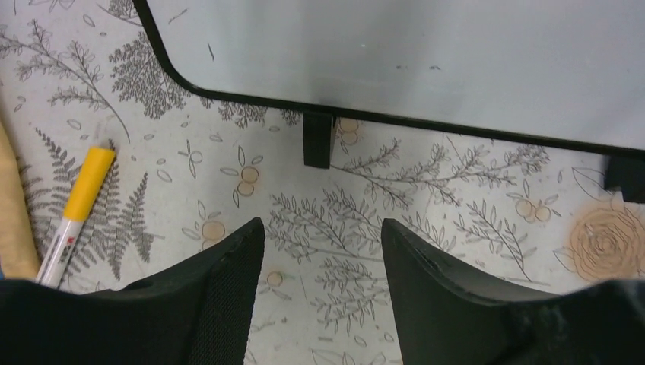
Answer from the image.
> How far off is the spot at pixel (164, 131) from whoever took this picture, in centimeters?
About 18.3 centimeters.
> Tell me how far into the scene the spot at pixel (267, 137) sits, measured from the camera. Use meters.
The spot at pixel (267, 137) sits about 0.181 meters away.
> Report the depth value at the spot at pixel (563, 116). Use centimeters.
About 13.1 centimeters from the camera.
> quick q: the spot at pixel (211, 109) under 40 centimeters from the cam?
Yes.
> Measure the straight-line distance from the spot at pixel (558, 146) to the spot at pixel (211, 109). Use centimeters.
Roughly 17.5 centimeters.
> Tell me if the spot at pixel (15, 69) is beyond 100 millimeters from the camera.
Yes.
